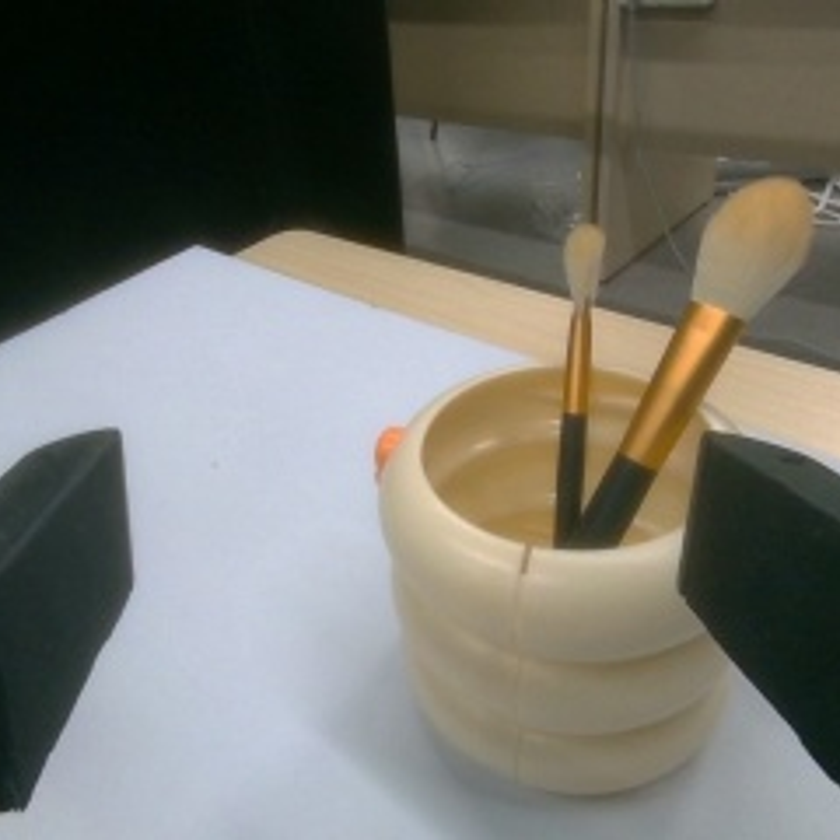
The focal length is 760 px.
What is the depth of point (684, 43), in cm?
140.7
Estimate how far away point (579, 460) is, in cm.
22.9
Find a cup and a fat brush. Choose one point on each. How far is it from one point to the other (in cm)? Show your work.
Cup: at (540, 645), depth ≈ 18.0 cm
Fat brush: at (715, 299), depth ≈ 19.9 cm
Gap across the image ≈ 10.0 cm
Depth gap = 19.9 - 18.0 = 1.9 cm
Total distance = √(gap across the image² + depth gap²) = √(10.0² + 1.9²) = 10.2 cm
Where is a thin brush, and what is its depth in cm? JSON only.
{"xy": [579, 351], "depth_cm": 22.7}
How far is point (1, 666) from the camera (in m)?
0.067
